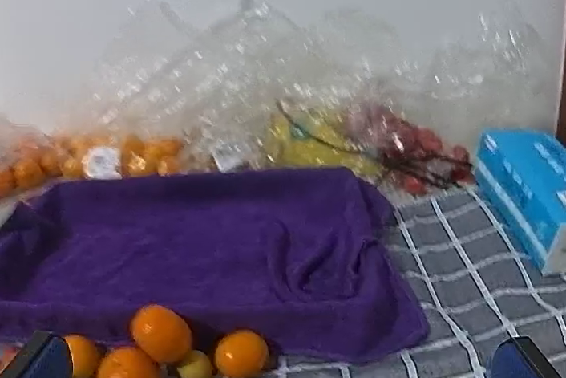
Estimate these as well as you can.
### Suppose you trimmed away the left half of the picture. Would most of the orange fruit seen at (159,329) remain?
No.

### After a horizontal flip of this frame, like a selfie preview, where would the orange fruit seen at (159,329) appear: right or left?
Right.

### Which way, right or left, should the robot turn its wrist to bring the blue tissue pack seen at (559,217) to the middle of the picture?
Right.

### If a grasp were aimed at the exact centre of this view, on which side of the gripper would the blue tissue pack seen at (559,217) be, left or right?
Right.

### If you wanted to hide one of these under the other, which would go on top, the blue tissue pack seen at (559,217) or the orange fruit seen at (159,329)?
The blue tissue pack.

